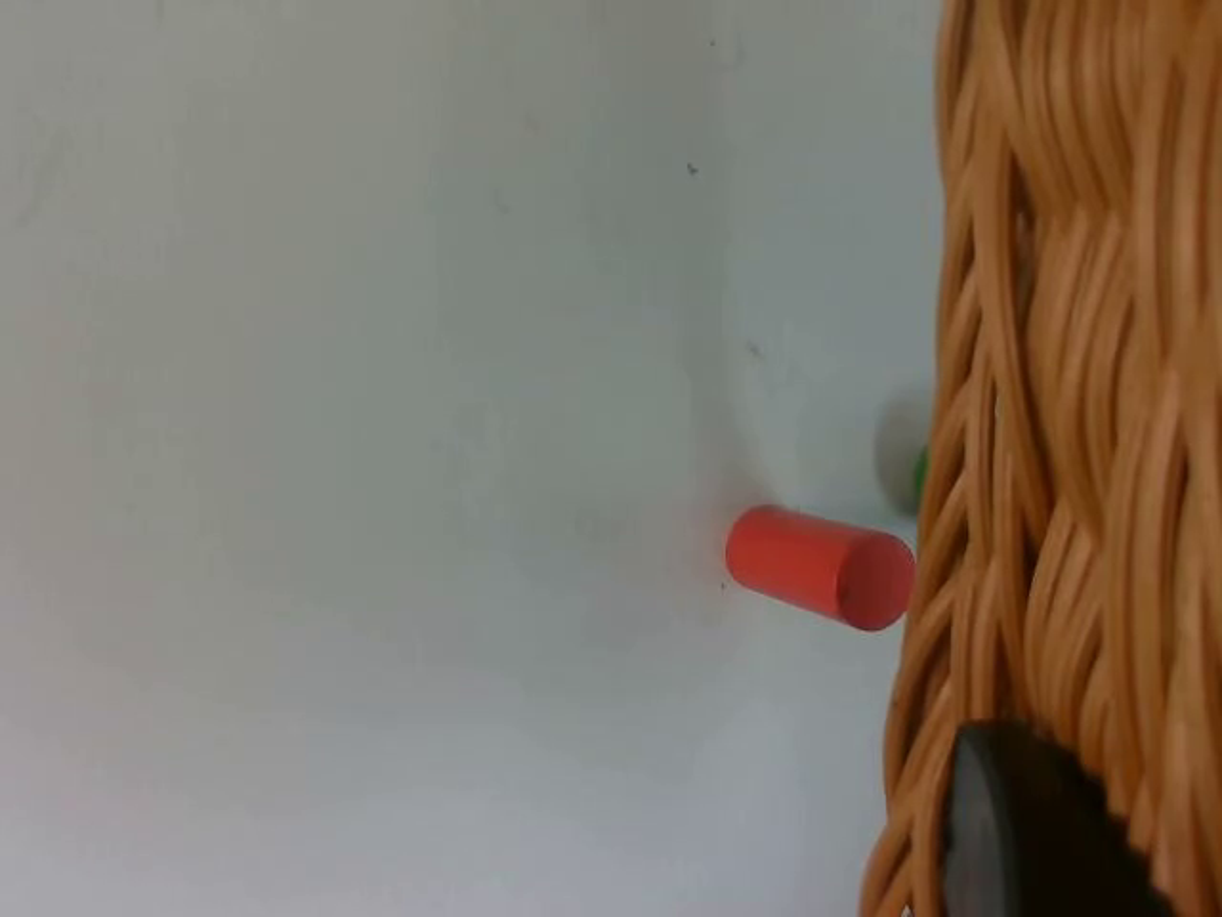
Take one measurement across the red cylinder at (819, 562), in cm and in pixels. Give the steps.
True span ~ 2.8 cm
Edge pixels: (804, 609), (833, 522)
Span in the image = sqrt((833 - 804)**2 + (609 - 522)**2) = 92 px
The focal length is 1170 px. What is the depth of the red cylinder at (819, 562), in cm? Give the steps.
Distance from the camera = focal length * true span / span in the image = 1170 * 2.8 / 92 = 35.6 cm
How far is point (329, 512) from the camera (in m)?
0.333
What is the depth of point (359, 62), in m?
0.327
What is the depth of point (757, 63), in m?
0.382
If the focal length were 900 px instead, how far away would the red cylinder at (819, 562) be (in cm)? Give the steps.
Distance from the camera = focal length * true span / span in the image = 900 * 2.8 / 92 = 27.4 cm
